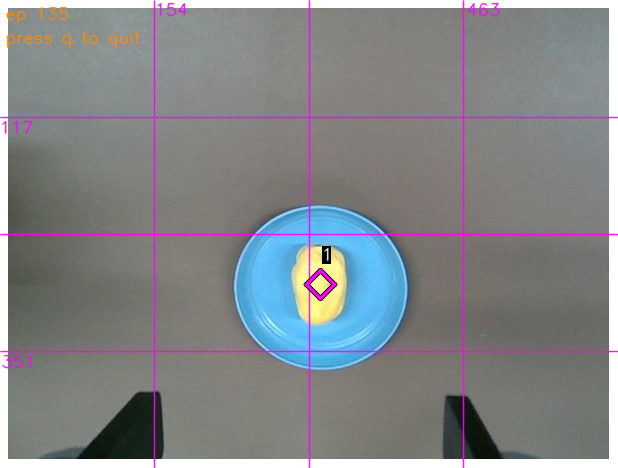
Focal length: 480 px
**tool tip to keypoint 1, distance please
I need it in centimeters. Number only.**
35.0

